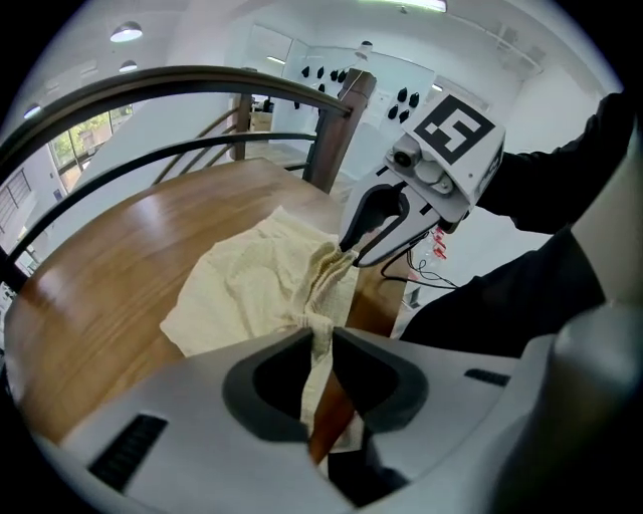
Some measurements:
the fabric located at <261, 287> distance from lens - 18.7cm
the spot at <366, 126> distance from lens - 213.7cm
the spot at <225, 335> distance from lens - 14.3cm
